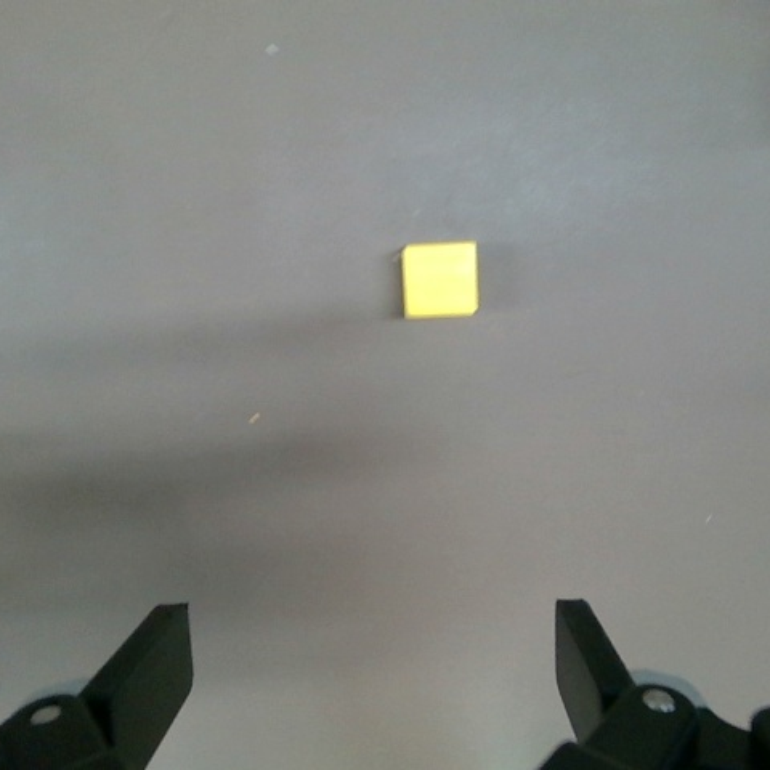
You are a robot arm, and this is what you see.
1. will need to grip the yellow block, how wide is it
Roughly 0.052 m
